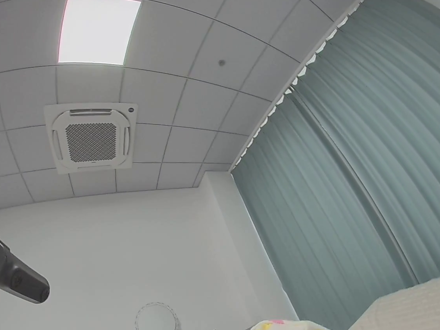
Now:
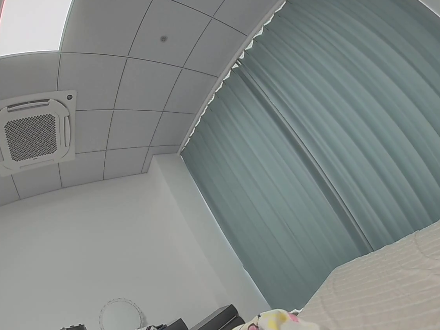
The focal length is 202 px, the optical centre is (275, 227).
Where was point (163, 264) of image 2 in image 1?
[204, 276]
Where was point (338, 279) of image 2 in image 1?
[381, 311]
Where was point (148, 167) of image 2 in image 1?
[199, 182]
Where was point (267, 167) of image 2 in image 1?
[316, 192]
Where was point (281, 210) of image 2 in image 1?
[327, 235]
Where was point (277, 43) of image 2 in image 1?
[329, 71]
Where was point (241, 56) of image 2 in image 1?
[294, 82]
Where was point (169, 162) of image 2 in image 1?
[219, 179]
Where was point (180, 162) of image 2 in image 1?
[230, 180]
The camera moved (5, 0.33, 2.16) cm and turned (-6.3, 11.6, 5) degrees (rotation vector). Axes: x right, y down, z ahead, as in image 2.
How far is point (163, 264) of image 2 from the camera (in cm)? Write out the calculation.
In image 1: (204, 276)
Lens distortion: too large to triangulate
Depth by eye ≈ 246.5 cm
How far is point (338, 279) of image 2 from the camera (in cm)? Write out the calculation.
In image 1: (381, 311)
Lens distortion: too large to triangulate
Depth by eye ≈ 142.4 cm
